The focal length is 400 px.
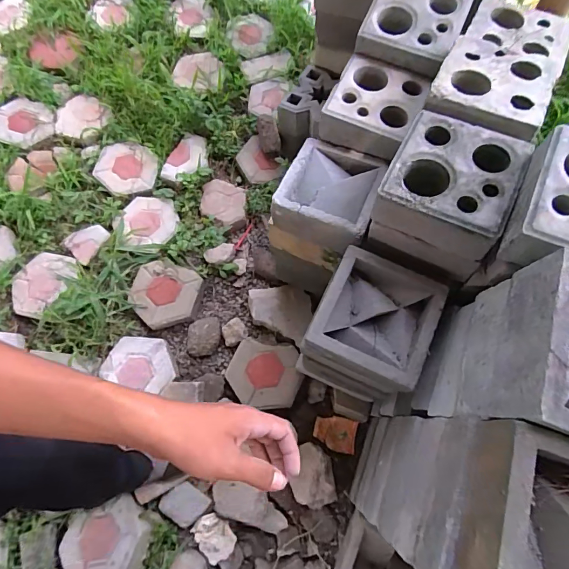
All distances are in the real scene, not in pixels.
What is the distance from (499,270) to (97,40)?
1601mm

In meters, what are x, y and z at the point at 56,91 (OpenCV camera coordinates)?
(-0.820, -0.696, 1.400)

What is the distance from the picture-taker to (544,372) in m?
0.415

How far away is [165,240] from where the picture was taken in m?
1.219

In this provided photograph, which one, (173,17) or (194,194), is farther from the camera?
(173,17)

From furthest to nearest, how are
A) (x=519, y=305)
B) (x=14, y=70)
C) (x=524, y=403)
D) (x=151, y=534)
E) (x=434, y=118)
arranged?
(x=14, y=70) > (x=151, y=534) > (x=434, y=118) > (x=519, y=305) > (x=524, y=403)

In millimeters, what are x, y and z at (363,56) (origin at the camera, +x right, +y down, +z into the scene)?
(181, -520, 875)

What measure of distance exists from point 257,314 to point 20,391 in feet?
2.792

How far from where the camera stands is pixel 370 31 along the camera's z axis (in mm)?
839

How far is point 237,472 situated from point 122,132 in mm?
1315

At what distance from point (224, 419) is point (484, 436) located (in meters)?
0.333

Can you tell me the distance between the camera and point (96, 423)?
0.315 meters

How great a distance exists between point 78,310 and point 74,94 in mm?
835

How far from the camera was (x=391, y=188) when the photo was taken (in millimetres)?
641

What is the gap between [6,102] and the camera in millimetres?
1359

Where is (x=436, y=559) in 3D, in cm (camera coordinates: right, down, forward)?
(17.8, 32.0, 47.7)

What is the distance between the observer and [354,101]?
0.831 meters

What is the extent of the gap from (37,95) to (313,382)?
1.362 metres

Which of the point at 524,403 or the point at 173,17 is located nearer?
the point at 524,403

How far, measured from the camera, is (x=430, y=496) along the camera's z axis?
0.558m

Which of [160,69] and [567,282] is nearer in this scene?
[567,282]

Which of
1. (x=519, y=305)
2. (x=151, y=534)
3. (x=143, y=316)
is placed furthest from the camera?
(x=143, y=316)

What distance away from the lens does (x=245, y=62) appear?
1.428m
